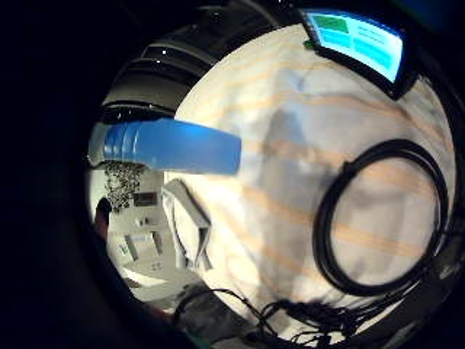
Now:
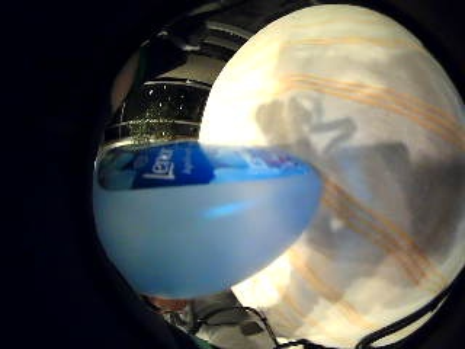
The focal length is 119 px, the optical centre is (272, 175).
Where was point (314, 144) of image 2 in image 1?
[233, 133]
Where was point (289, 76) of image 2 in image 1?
[226, 105]
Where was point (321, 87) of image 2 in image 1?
[237, 109]
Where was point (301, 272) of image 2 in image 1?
[239, 201]
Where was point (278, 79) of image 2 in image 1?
[221, 107]
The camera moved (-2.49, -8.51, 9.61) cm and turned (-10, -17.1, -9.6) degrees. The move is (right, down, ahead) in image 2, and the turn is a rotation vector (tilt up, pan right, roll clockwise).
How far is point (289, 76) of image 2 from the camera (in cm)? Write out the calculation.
Same point in image 1: (226, 105)
Lens distortion: too large to triangulate
Estimated depth ~ 9.3 cm
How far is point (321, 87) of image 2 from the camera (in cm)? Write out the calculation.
Same point in image 1: (237, 109)
Lens distortion: too large to triangulate
Estimated depth ~ 7.0 cm
